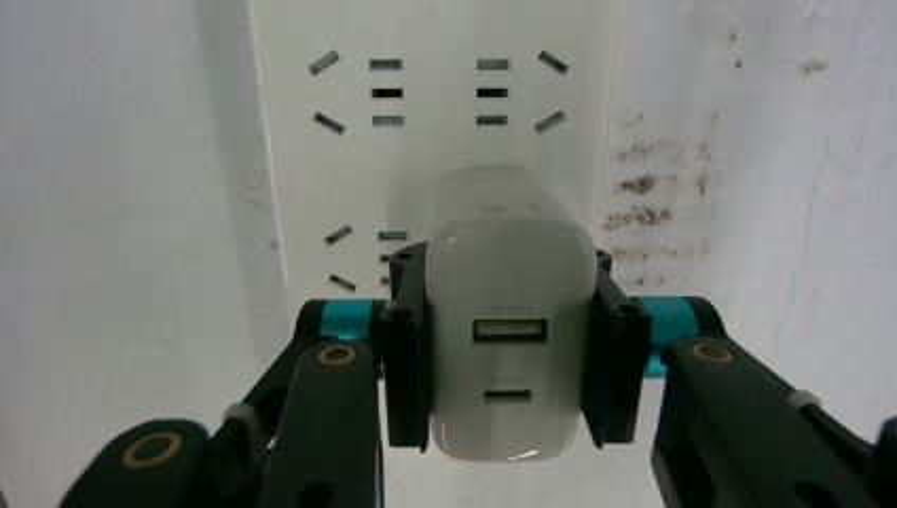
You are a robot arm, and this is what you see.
the white charger real width:
2.8 centimetres
range to the white charger:
8.0 centimetres
the white charger size along longest axis:
6.8 centimetres
